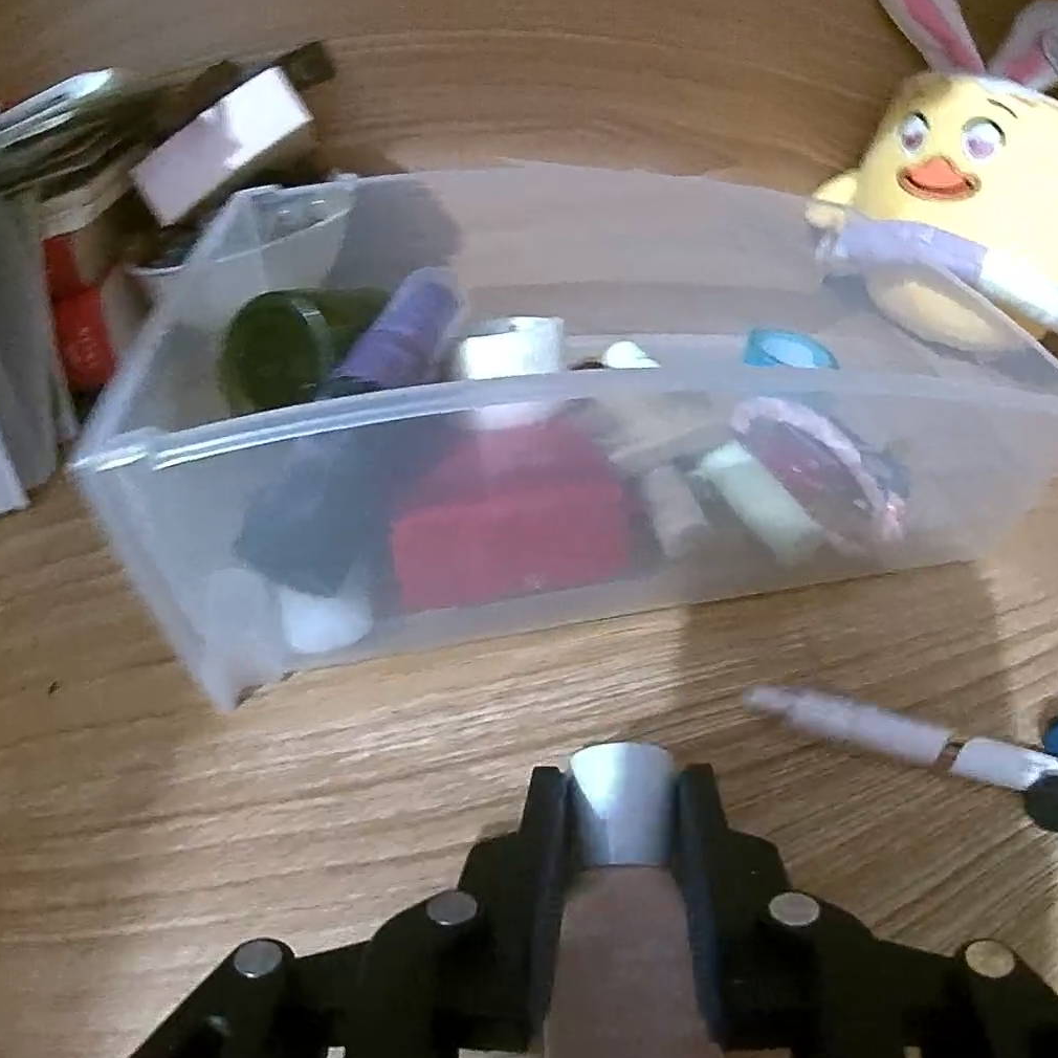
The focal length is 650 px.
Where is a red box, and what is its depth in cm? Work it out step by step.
Pixel: (518, 512)
Edge pixels: (392, 531), (626, 493)
Size in the image = √((626 - 392)² + (531 - 493)²) = 237 px
Actual size ≈ 4.7 cm
Depth = focal length · actual size / size in the image = 650 · 4.7 / 237 = 12.9 cm
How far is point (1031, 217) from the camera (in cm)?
22.6
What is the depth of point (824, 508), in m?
0.154
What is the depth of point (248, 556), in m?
0.105
